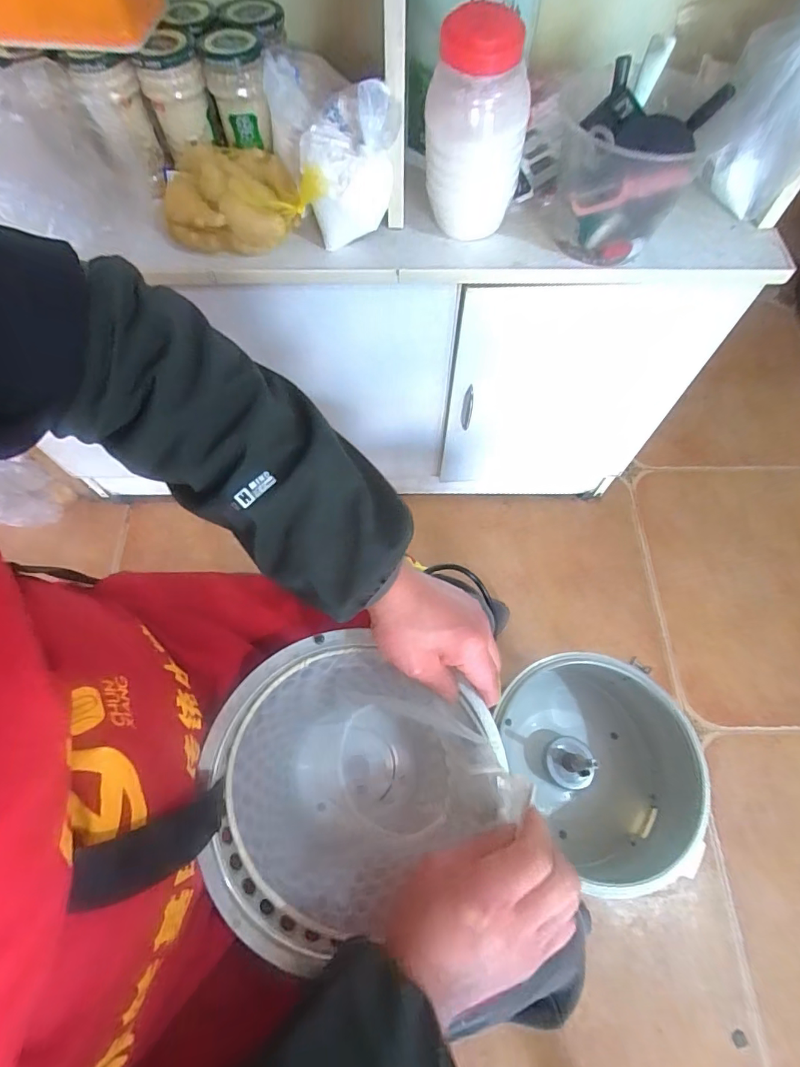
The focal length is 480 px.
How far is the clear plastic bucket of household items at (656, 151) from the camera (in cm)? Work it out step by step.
Endpoints: (559, 246), (732, 85)
Physical span: about 27.0 cm
Span in the image = sqrt((732 - 559)^2 + (246 - 85)^2) = 236 px
Depth = focal length * physical span / span in the image = 480 * 27.0 / 236 = 54.9 cm
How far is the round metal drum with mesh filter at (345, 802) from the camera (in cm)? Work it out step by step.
Endpoints: (208, 893), (467, 684)
Physical span: about 27.6 cm
Span in the image = sqrt((467 - 208)^2 + (893 - 684)^2) = 333 px
Depth = focal length * physical span / span in the image = 480 * 27.6 / 333 = 39.8 cm
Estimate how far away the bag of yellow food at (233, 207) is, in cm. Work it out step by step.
Endpoints: (162, 194), (324, 194)
Physical span: about 19.0 cm
Span in the image = 324 - 162 = 162 px
Depth = focal length * physical span / span in the image = 480 * 19.0 / 162 = 56.3 cm
